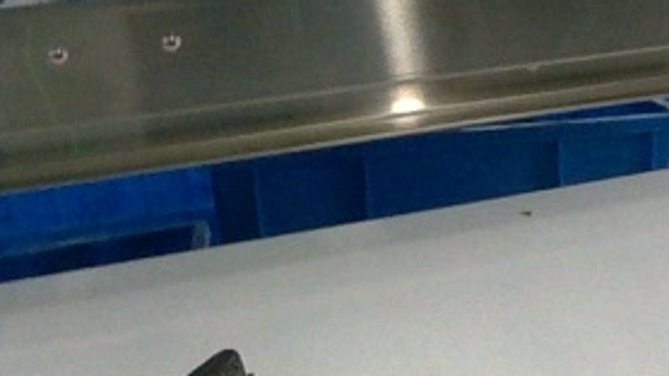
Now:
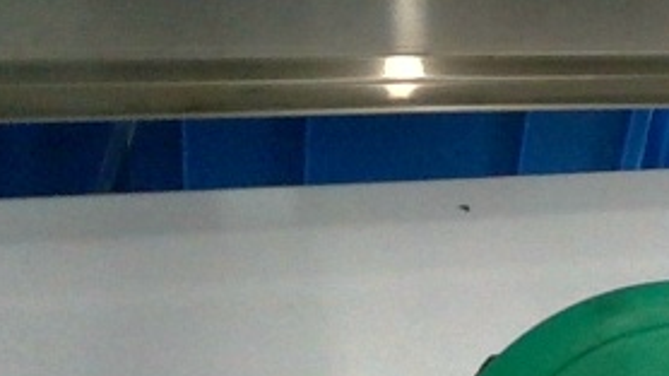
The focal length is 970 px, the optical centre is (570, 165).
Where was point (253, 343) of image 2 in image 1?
[373, 325]
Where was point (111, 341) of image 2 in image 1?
[257, 340]
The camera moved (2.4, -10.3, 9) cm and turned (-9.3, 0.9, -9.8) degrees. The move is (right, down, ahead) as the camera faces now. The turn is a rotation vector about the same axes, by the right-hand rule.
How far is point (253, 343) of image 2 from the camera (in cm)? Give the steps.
Same point in image 1: (373, 325)
Lens distortion: small
With the camera's turn undone = (373, 325) rotated by (9.3, -0.9, 9.8) degrees = (348, 130)
Disparity in y = 130 - 343 = -213 px
Pixels from centre = 130 - 165 = -35 px
Depth = (focal length · move down - pixels from centre · move ahead) / disparity = (970 · (-10.3) - (-35) · 9) / (-213) = (-9991 - (-315)) / (-213) = -9676 / (-213) = 45.4 cm
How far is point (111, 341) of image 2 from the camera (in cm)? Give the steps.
Same point in image 1: (257, 340)
Lens distortion: small
With the camera's turn undone = (257, 340) rotated by (9.3, -0.9, 9.8) degrees = (232, 125)
Disparity in y = 125 - 341 = -216 px
Pixels from centre = 125 - 165 = -40 px
Depth = (focal length · move down - pixels from centre · move ahead) / disparity = (970 · (-10.3) - (-40) · 9) / (-216) = (-9991 - (-360)) / (-216) = -9631 / (-216) = 44.6 cm
